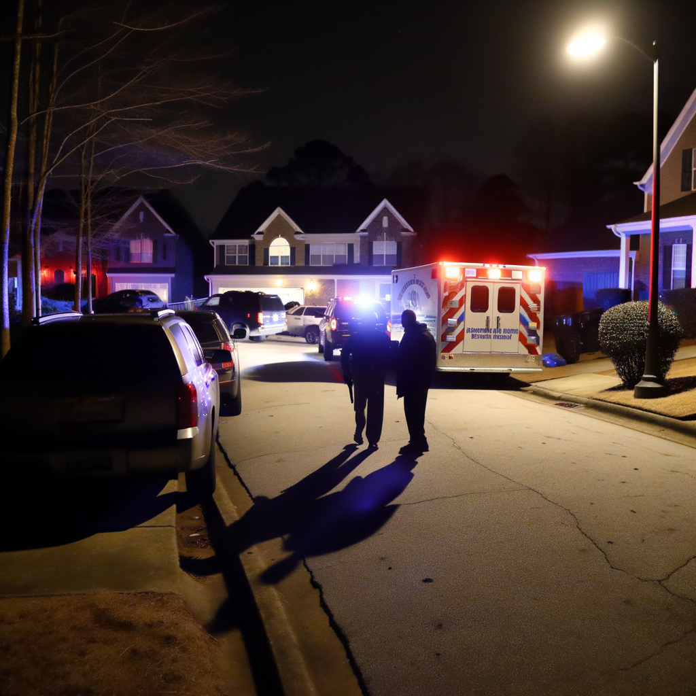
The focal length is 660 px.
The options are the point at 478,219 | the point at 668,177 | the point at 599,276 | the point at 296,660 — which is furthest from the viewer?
the point at 478,219

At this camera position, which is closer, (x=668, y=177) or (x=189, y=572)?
(x=189, y=572)

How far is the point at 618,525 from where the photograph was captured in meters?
5.62

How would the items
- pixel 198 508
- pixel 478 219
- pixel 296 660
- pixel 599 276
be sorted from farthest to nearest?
pixel 478 219
pixel 599 276
pixel 198 508
pixel 296 660

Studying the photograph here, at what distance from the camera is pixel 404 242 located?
43969mm

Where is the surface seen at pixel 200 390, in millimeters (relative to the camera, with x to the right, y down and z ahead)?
(-1330, 382, 5945)

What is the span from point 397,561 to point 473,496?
68.9 inches

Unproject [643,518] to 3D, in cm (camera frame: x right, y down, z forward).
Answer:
(259, 149, 579)

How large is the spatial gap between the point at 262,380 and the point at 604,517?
35.6ft

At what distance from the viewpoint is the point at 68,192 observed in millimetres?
52875

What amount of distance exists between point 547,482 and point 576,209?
5416 cm

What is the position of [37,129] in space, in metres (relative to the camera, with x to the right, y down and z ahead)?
(-9.23, -6.48, 19.61)

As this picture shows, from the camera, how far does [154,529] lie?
5551 millimetres

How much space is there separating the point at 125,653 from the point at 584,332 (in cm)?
1748

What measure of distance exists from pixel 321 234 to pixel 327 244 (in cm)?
88

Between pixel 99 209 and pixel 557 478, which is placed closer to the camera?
pixel 557 478

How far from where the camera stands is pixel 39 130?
20.1 metres

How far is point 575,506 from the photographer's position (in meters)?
6.10

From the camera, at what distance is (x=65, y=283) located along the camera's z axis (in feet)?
166

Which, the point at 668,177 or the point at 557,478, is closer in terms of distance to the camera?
the point at 557,478

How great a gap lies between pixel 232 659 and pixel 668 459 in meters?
6.25

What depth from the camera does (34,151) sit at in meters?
18.2

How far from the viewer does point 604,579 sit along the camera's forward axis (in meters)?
4.55
